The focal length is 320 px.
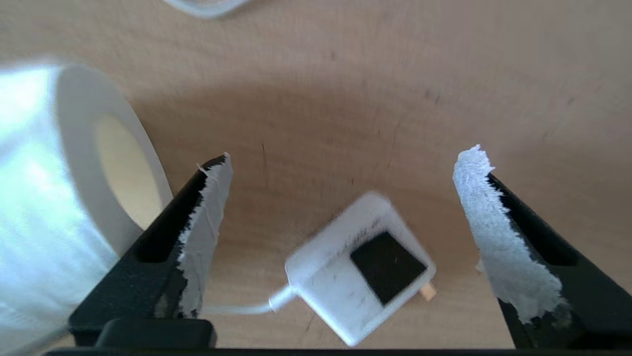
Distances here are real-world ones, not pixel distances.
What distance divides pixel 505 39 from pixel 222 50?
15.9cm

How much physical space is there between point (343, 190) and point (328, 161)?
0.018 metres

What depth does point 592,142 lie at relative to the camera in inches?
8.10

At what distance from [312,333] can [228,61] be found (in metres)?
0.153

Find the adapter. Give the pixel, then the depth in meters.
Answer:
[358, 269], 0.150 meters

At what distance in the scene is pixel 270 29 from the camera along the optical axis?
15.7cm

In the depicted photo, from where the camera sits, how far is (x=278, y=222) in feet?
0.561

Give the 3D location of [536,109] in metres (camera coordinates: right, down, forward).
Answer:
(0.134, -0.045, 0.194)

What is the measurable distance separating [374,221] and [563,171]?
144mm

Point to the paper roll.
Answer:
(54, 198)

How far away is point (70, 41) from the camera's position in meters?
0.142

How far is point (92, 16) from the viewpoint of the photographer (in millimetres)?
142

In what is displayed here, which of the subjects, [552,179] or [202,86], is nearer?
[202,86]

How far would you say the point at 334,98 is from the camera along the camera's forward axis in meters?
0.168

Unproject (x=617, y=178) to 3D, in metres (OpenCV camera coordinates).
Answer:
(0.203, -0.002, 0.214)

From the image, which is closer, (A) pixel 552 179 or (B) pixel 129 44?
(B) pixel 129 44

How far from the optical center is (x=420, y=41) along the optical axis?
0.173 metres

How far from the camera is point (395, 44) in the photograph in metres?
0.171
